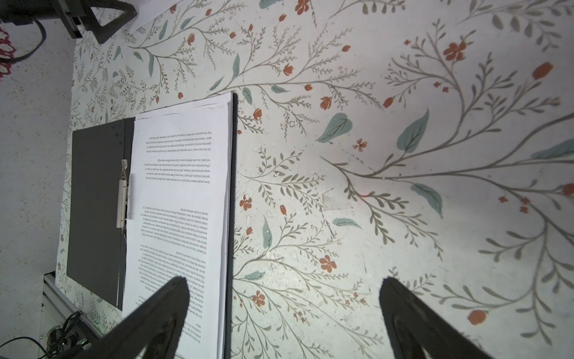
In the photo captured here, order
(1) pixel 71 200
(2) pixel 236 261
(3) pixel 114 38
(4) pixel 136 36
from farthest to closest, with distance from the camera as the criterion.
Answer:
(1) pixel 71 200, (3) pixel 114 38, (4) pixel 136 36, (2) pixel 236 261

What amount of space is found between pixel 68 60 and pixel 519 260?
89.3 centimetres

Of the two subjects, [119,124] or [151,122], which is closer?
[151,122]

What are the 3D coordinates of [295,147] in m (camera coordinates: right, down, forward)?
(0.010, -0.025, 0.199)

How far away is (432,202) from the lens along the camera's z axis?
0.480ft

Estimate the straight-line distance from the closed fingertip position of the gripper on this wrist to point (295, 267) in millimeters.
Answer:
106

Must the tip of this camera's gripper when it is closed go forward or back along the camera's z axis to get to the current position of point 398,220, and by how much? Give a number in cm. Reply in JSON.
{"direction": "forward", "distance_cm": 6.1}

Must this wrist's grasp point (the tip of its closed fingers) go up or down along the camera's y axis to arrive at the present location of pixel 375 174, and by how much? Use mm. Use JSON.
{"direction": "up", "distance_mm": 51}

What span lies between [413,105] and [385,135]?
2.8 centimetres

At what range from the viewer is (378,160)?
164 mm

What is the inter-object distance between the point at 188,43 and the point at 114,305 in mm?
425

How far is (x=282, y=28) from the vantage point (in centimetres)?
21.1

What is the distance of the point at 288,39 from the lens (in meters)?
0.21

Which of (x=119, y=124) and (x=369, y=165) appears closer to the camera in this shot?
(x=369, y=165)

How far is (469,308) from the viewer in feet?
0.44

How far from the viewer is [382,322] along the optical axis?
15.8cm

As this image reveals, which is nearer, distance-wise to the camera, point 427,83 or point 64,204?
point 427,83

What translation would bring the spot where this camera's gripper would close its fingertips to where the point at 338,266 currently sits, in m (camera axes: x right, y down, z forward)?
(0.048, 0.024, 0.081)

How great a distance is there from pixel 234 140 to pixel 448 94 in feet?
0.66

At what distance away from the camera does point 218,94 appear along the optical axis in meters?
0.25

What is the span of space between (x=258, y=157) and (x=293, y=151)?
0.04 meters

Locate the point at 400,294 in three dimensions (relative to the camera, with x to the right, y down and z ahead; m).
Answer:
(0.046, 0.045, 0.080)

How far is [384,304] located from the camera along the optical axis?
93 mm

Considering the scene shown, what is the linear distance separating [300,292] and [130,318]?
153 mm

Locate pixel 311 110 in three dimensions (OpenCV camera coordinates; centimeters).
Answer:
(2.5, -5.8, 19.3)

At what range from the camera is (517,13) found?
0.13 m

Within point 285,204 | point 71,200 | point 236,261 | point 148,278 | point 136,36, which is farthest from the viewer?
point 71,200
